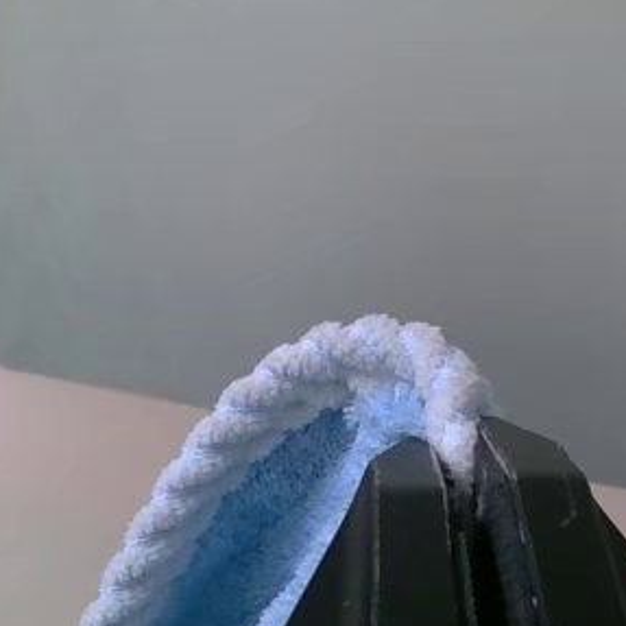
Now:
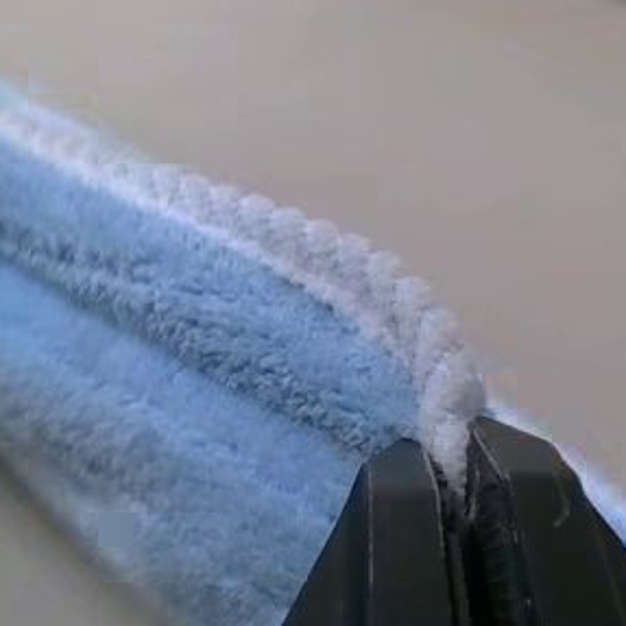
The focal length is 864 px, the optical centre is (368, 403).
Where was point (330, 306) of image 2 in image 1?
moved
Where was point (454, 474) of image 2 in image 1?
moved
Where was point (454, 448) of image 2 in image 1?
moved
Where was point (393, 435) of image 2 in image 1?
moved
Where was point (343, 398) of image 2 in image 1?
moved
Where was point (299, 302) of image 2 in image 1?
moved
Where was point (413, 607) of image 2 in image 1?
on the gripper
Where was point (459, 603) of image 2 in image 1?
on the gripper
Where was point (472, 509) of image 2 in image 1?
on the gripper
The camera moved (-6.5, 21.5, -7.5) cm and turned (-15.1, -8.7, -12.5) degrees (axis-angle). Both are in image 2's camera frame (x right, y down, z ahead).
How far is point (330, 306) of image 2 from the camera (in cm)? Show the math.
Same point in image 1: it moved, so can't triangulate
Depth ≈ 10.8 cm
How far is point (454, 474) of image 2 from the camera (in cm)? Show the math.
Same point in image 1: it moved, so can't triangulate
Depth ≈ 8.7 cm
